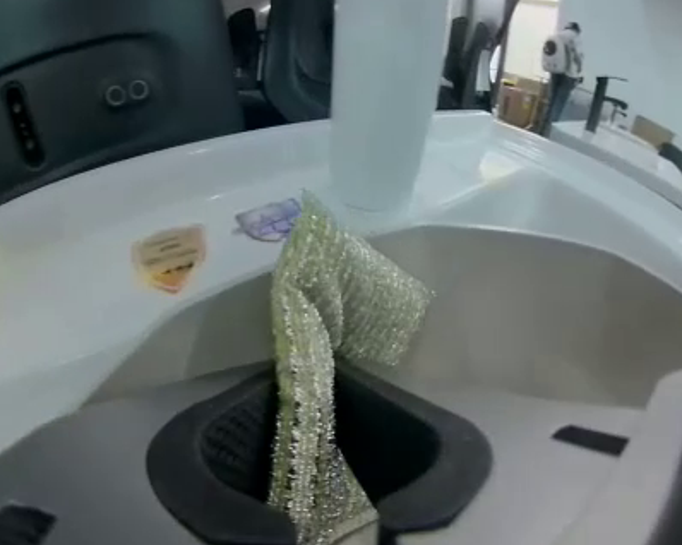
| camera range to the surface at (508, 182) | 20 cm. |
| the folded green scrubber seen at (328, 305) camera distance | 10 cm. |
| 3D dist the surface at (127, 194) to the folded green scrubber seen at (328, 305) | 13 cm. |
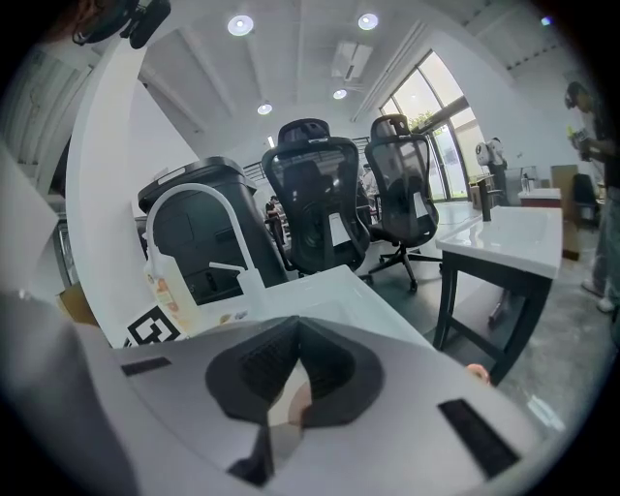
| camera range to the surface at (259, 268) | 61 cm. |
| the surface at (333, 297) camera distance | 33 cm. |
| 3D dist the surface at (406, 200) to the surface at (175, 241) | 125 cm. |
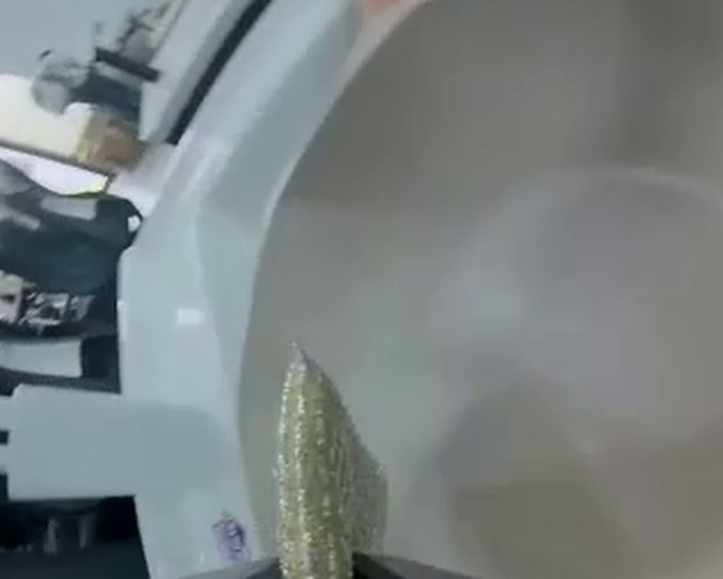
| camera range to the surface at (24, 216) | 72 cm. |
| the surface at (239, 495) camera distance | 16 cm. |
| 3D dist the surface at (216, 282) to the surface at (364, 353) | 13 cm. |
